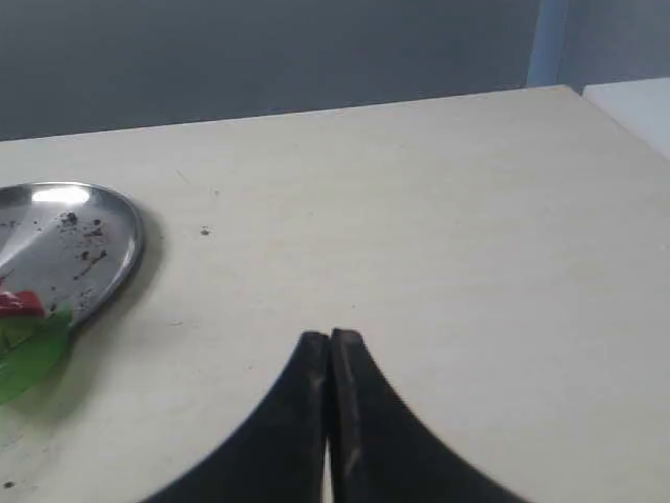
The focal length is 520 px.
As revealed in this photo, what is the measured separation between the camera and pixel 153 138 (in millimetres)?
624

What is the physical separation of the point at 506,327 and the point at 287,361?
0.496 ft

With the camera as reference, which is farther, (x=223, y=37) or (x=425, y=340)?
(x=223, y=37)

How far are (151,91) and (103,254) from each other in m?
0.421

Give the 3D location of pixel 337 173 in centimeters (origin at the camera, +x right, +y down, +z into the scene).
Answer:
(0.2, -8.2, 53.9)

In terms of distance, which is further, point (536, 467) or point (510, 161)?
point (510, 161)

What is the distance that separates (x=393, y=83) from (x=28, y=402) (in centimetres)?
64.8

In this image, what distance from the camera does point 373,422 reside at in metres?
0.080

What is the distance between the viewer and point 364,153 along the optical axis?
0.569 m

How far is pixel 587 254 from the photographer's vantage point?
1.371 feet

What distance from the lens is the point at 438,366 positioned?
0.339 m

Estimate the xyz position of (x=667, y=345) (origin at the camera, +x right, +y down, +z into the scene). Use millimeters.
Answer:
(216, 61, 344)

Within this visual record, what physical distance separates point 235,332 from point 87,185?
0.258 meters

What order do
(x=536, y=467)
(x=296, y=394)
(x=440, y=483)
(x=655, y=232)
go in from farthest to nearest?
(x=655, y=232) > (x=536, y=467) > (x=296, y=394) > (x=440, y=483)

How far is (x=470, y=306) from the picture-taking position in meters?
0.379

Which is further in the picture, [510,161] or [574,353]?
[510,161]

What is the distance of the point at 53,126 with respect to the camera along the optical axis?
2.627 feet

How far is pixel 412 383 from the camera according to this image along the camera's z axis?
1.078 ft

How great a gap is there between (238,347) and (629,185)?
38.8 cm

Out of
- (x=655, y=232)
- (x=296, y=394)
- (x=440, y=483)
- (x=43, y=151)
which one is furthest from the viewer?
(x=43, y=151)

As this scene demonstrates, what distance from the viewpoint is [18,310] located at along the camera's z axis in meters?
0.356

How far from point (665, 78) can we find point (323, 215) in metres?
0.406

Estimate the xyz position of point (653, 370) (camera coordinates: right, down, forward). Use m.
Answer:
(0.198, 0.074, 0.329)
